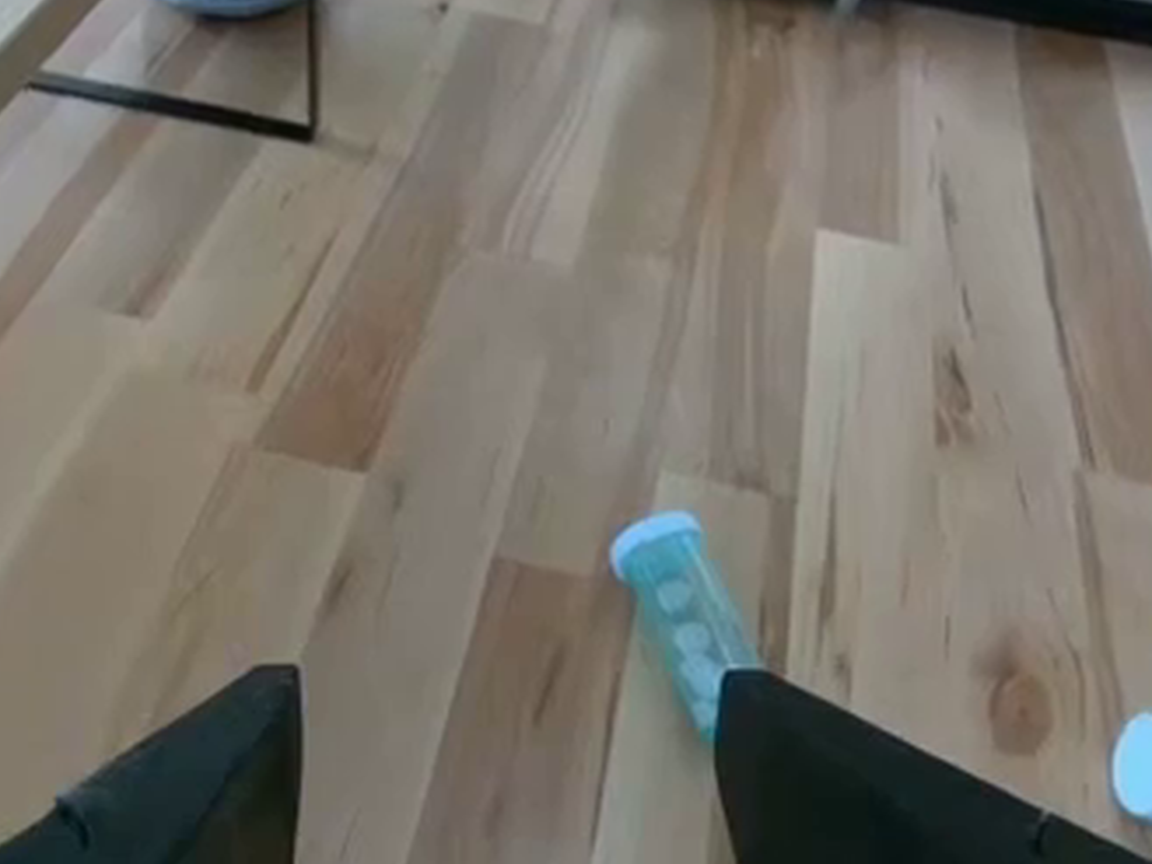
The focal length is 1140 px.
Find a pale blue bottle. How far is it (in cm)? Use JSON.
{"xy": [688, 610], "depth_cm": 31.5}
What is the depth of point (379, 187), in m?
0.444
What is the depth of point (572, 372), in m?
0.387
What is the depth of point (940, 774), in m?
0.082
